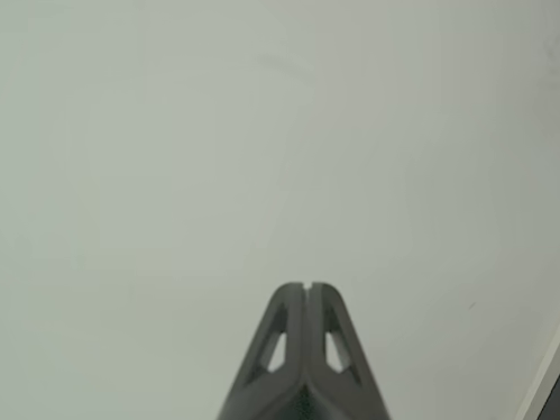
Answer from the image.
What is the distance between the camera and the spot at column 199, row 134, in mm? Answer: Roughly 563 millimeters.
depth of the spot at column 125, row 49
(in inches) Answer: About 21.0 inches from the camera.
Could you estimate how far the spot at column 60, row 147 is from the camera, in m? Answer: That's 0.570 meters.
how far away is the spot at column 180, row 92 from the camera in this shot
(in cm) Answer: Around 54.7 centimeters.
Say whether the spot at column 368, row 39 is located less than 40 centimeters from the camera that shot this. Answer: No.
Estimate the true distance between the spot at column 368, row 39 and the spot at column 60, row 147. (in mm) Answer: Best guess: 324 millimeters.
